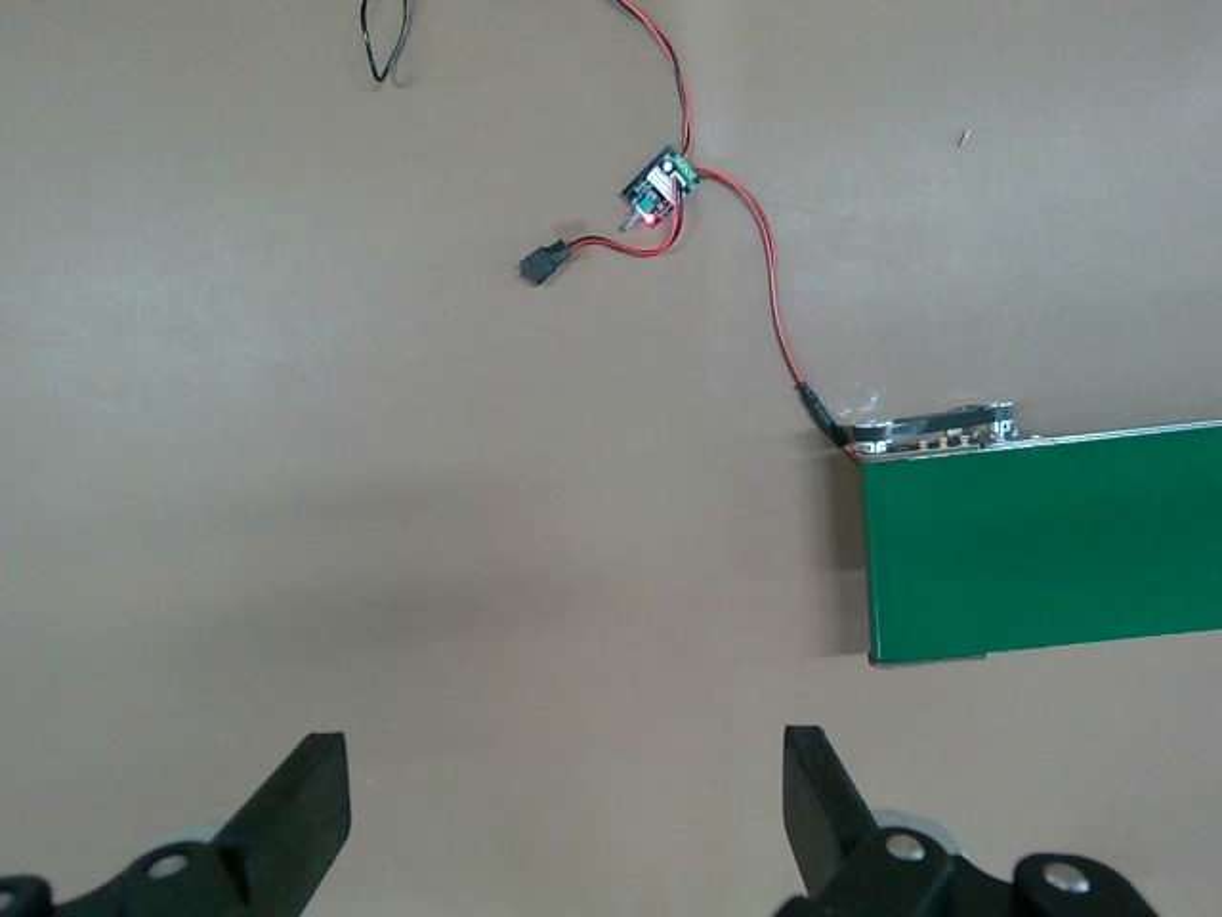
1. I'm wondering whether the small circuit board near (652, 195) is less wide than 8cm. (yes/no)
yes
2. I need the length of the small circuit board near (652, 195). In cm, please. Number only.
6.4
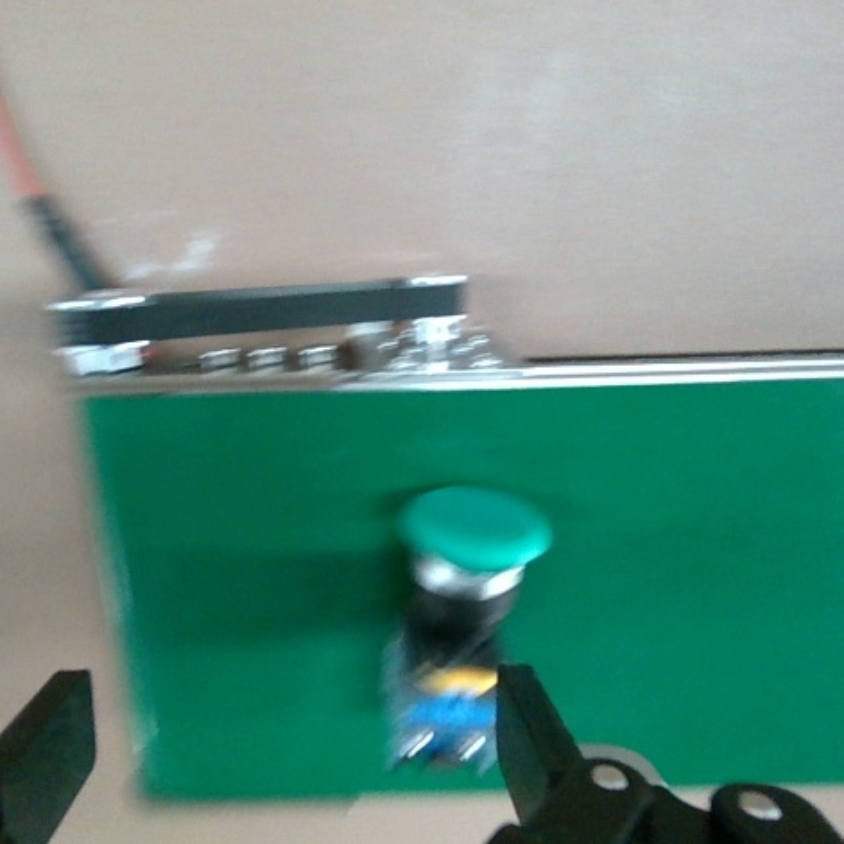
3. I need the length of the green button near (482, 529). In cm, please. Number only.
4.6
